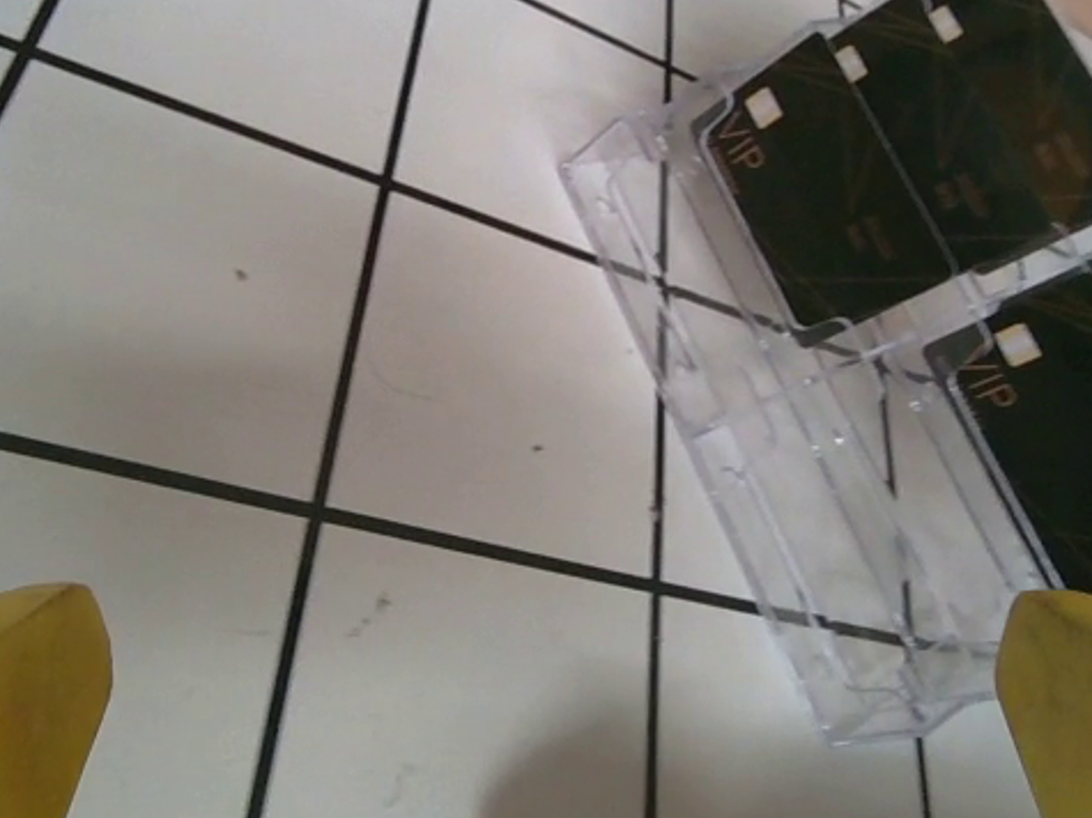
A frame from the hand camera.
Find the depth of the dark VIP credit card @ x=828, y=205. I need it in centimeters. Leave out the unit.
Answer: 28.1
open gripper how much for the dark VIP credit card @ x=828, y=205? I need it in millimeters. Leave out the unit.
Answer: 47
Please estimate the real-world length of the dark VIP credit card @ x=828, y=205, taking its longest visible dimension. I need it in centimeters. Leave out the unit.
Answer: 8.4
